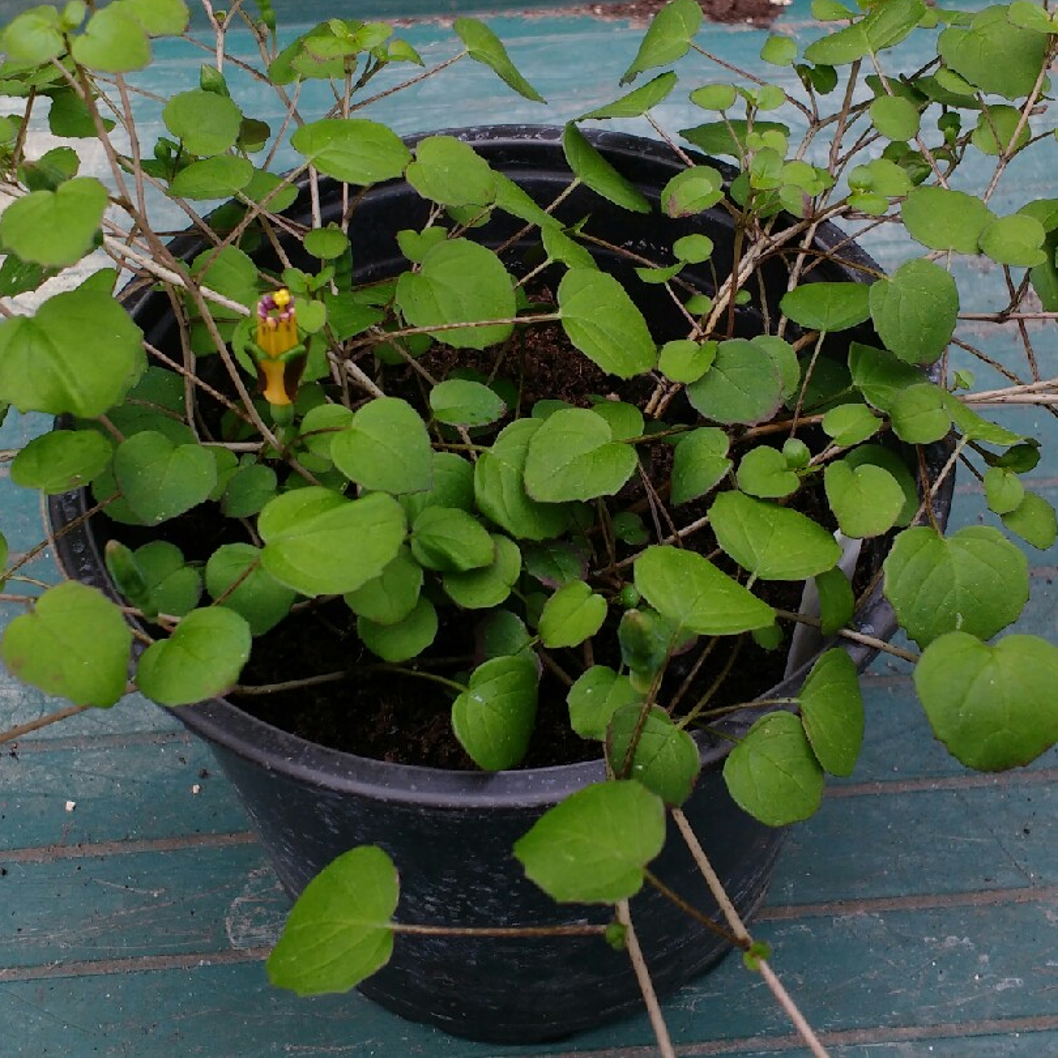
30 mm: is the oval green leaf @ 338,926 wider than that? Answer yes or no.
No

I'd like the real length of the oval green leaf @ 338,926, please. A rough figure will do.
27 mm

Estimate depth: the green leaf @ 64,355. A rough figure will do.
298 mm

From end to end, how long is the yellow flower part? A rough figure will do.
18 mm

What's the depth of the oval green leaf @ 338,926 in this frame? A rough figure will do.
293 mm

